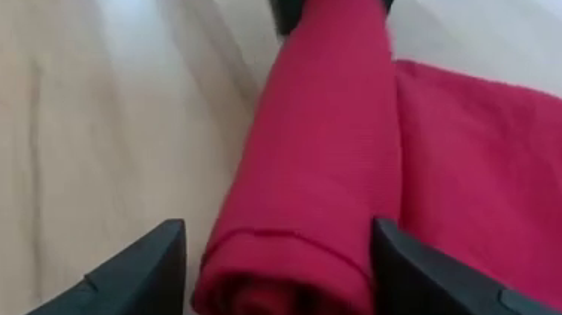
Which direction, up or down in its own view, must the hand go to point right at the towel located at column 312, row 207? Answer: up
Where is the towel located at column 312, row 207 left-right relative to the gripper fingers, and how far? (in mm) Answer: 5 mm right
